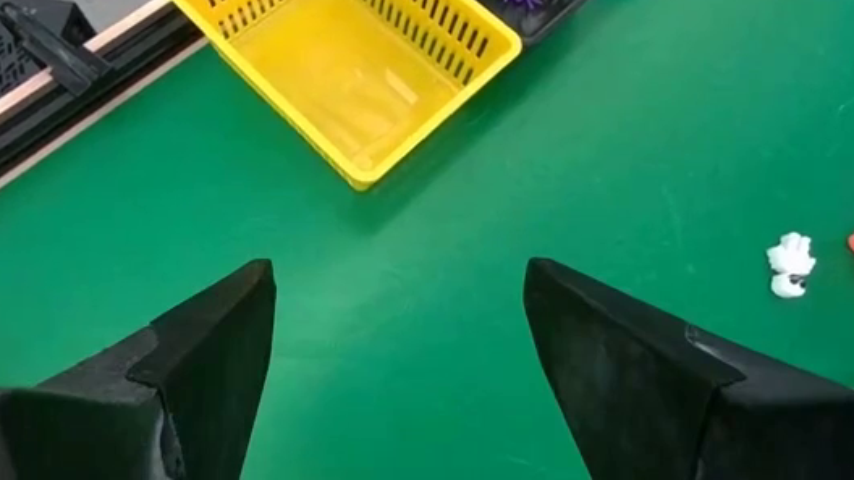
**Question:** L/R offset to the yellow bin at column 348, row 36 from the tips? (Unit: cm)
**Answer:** 1.3 cm to the left

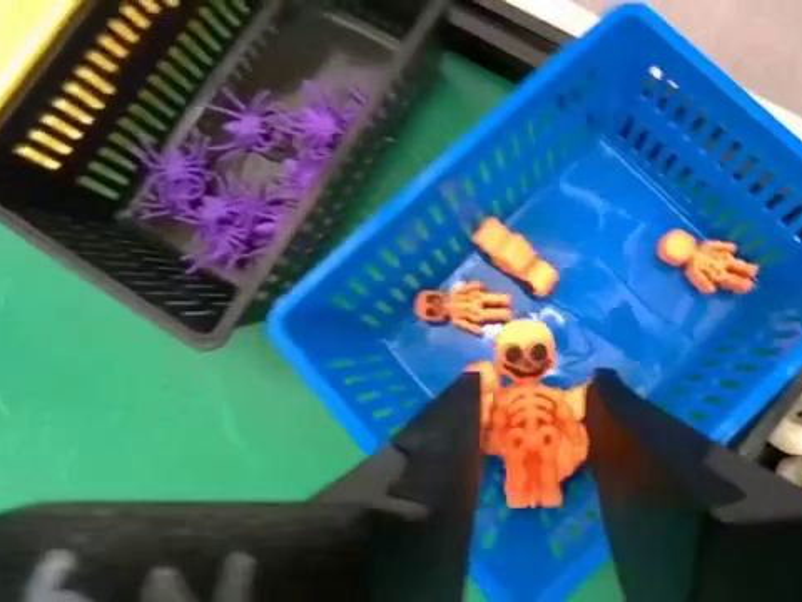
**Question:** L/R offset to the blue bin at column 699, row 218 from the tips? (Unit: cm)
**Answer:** 7.3 cm to the right

